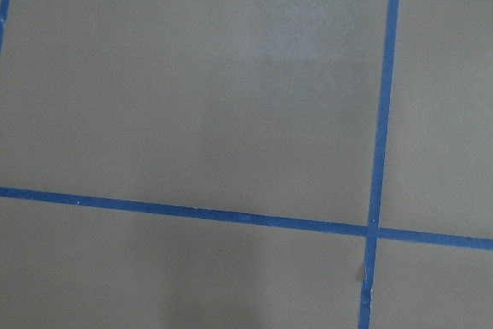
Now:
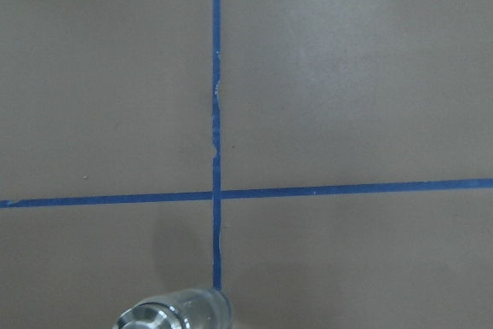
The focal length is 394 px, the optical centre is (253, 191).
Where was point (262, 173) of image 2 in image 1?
[26, 171]
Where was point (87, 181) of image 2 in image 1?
out of view
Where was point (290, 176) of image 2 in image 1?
[56, 178]
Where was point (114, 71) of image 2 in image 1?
out of view
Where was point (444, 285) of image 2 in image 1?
[192, 324]
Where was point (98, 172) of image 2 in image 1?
out of view
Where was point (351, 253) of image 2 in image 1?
[103, 275]
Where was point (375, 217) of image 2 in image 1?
[135, 240]
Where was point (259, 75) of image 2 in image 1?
[43, 56]
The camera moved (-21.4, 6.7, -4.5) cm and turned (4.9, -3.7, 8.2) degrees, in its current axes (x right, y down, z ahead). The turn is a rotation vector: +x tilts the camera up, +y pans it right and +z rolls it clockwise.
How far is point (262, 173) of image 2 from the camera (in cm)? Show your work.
Same point in image 1: (26, 171)
Lens distortion: small
Corrected for the turn = (26, 171) rotated by (-4.9, 3.7, -8.2) degrees = (60, 235)
Disparity in x = 60 − 262 = -202 px
Pixels from centre = 60 − 253 = -193 px
Depth = (focal length × move right − pixels from centre × move ahead) / disparity = (394 × (-21.4) − (-193) × (-4.5)) / (-202) = (-8431.6 − 868.5) / (-202) = -9300.1 / (-202) = 46.0 cm
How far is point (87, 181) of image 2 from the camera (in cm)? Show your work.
Same point in image 1: out of view, so can't triangulate
Depth ≈ 49.2 cm
